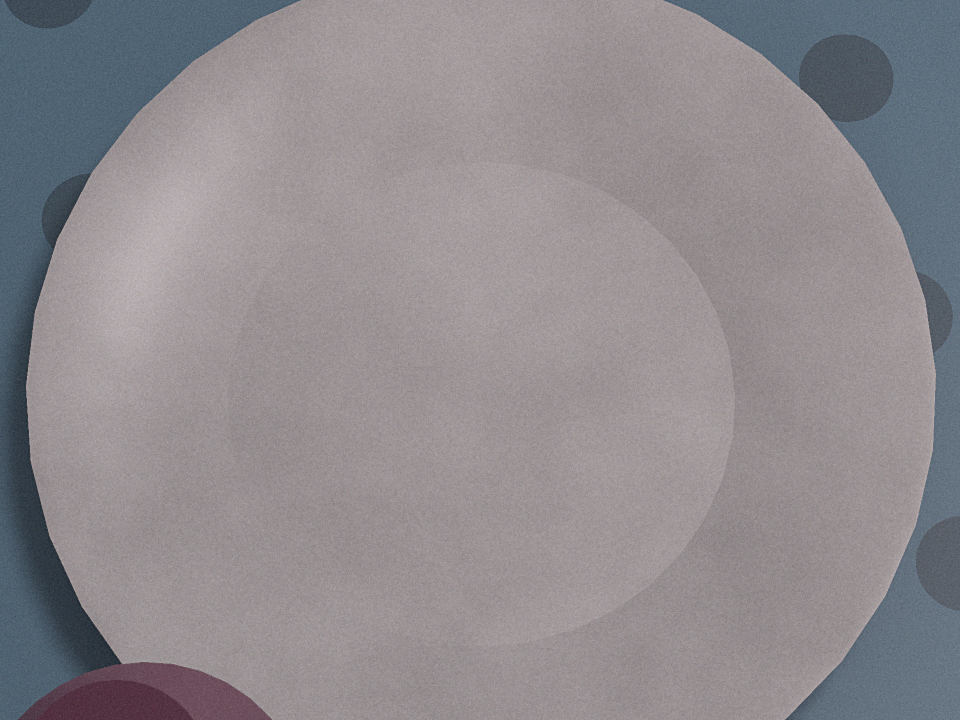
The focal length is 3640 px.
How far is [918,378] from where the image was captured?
0.728 m

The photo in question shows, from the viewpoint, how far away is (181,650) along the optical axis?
71.4 centimetres

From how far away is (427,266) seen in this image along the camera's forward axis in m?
0.749

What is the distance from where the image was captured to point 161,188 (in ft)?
2.443

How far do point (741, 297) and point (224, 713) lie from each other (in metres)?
0.181

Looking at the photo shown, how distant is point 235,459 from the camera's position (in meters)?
0.737

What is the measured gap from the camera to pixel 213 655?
2.345 feet

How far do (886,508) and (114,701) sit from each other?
202 mm

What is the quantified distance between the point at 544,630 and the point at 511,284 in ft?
0.240

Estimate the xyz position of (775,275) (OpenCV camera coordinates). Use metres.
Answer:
(0.060, -0.017, 0.742)

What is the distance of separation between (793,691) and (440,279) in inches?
4.48

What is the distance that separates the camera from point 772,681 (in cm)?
71.0

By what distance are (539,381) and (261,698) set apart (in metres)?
0.088

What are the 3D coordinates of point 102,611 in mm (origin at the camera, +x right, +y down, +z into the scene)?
(-74, 49, 714)

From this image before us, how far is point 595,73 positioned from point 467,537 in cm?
10.1

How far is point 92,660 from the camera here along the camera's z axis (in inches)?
28.67

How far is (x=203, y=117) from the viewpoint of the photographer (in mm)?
748

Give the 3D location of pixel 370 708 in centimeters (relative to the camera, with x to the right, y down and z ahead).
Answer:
(-2.1, 6.8, 71.3)
